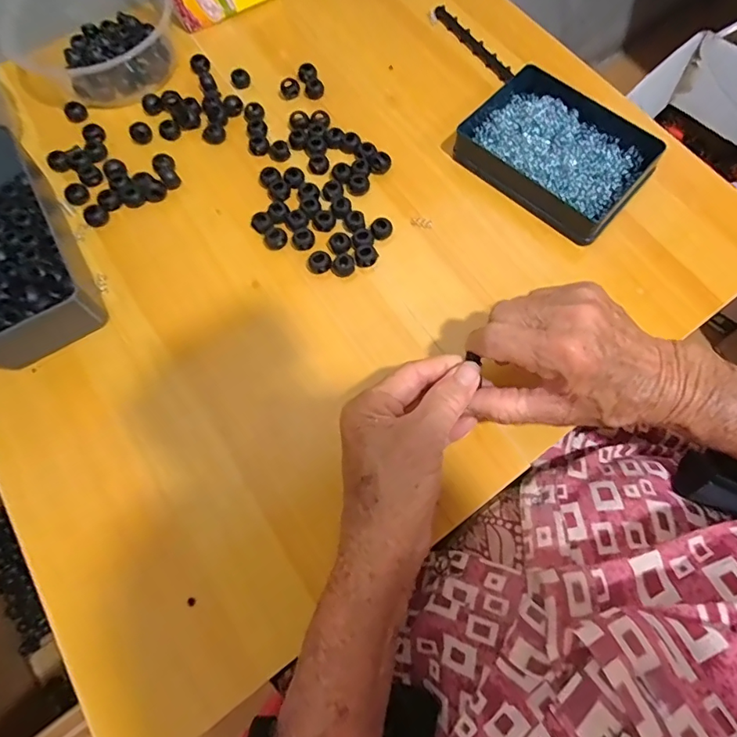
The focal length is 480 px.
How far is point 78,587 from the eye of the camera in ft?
1.085

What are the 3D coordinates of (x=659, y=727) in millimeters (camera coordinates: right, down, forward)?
(103, 125, 169)

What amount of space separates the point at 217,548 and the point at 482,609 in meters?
0.169

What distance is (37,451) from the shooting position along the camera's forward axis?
0.362 meters

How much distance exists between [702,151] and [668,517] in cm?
85.2

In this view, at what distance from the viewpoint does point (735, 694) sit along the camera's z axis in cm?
17.0

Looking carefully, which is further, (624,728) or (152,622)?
(152,622)

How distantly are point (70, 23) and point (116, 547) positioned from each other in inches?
19.94

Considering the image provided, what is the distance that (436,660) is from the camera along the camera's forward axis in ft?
0.971

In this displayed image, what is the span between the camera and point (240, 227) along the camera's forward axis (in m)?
0.408

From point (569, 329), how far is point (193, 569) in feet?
0.895

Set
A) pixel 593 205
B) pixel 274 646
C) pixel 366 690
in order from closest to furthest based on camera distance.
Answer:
pixel 366 690 → pixel 274 646 → pixel 593 205

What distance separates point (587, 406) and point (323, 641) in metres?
0.180

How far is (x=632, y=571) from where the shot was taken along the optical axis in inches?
9.19

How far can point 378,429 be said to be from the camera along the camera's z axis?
26.9 centimetres

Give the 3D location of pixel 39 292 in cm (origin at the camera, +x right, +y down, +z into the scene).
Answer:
(-23.6, -5.8, 37.7)

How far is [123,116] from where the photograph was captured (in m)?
0.458

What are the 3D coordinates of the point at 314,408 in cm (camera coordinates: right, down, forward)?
(-3.6, 2.6, 35.3)

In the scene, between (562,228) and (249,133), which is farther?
(249,133)

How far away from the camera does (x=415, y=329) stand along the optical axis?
1.186 feet

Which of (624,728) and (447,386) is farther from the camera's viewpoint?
(447,386)

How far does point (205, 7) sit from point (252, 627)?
21.55 inches

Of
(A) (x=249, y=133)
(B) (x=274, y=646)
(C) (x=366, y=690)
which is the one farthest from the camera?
(A) (x=249, y=133)
